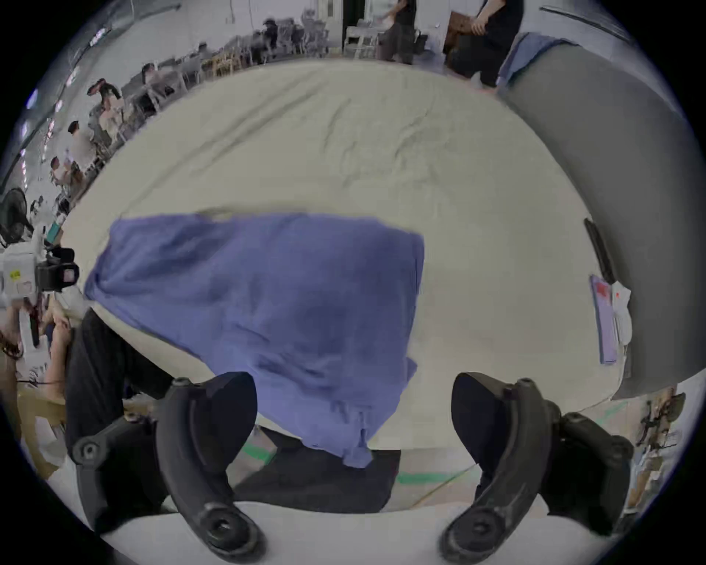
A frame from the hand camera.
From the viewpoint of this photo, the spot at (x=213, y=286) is 20.0 cm away.
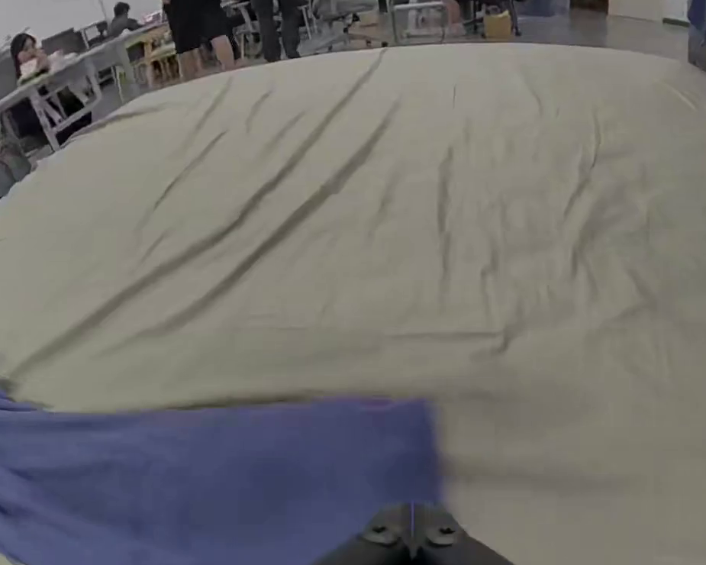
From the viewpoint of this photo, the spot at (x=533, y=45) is 106.8 cm away.
